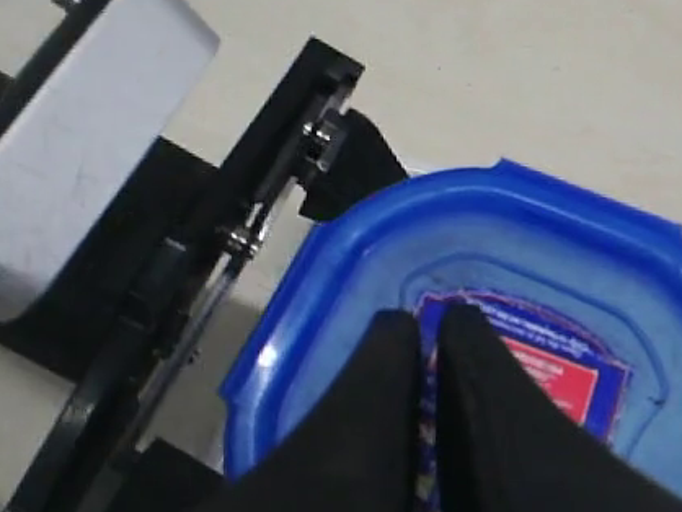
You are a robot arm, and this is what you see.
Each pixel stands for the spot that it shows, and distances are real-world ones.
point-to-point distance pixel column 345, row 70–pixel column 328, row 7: 20.9 centimeters.
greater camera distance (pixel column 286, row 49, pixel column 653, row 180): Pixel column 286, row 49.
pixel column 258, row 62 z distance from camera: 37.5 centimeters.
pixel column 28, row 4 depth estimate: 40.7 centimeters.
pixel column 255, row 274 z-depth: 33.9 centimeters.
